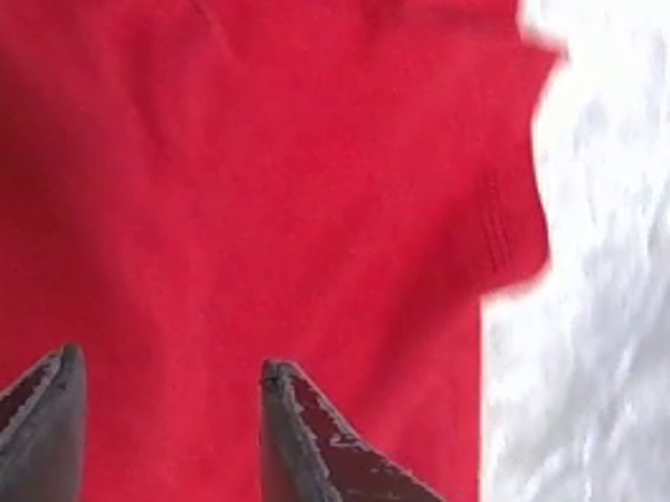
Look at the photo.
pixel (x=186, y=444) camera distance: 267 mm
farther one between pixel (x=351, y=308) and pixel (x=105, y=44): Pixel (x=351, y=308)
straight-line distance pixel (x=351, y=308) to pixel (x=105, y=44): 127 mm
